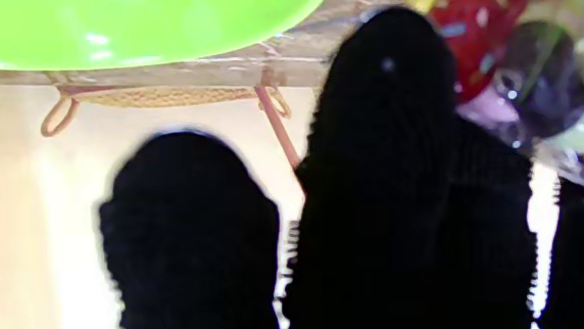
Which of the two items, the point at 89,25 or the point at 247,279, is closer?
the point at 247,279

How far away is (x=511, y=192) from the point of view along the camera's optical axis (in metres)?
0.10

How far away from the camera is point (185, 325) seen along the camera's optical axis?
0.08 meters

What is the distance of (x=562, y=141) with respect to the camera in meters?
0.08

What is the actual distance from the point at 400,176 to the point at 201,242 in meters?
0.03

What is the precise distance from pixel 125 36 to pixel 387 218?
16.7 centimetres

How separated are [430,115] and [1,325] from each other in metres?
0.39

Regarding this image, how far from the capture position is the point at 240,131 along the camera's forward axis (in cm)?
53.8

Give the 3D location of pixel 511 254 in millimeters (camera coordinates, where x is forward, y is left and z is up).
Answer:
(97, -41, -17)

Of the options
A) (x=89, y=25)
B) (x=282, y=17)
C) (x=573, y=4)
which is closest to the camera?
(x=573, y=4)

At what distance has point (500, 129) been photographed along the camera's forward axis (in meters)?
0.09

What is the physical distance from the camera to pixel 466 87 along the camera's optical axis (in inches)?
3.61

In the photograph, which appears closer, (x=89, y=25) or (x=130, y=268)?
(x=130, y=268)

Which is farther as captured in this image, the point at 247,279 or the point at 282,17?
the point at 282,17

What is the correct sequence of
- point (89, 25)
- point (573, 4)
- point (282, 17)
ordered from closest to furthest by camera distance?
point (573, 4) → point (282, 17) → point (89, 25)

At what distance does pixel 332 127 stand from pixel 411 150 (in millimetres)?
12

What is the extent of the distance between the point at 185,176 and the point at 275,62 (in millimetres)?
361

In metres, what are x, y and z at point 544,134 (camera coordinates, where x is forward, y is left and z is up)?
(0.085, -0.041, 0.005)

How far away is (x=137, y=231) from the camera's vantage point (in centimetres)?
8.1

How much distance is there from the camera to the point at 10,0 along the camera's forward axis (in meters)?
0.20

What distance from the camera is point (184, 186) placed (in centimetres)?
8.1

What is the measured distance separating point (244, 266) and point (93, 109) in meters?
0.42

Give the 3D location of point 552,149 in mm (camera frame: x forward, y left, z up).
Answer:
(87, -43, 3)
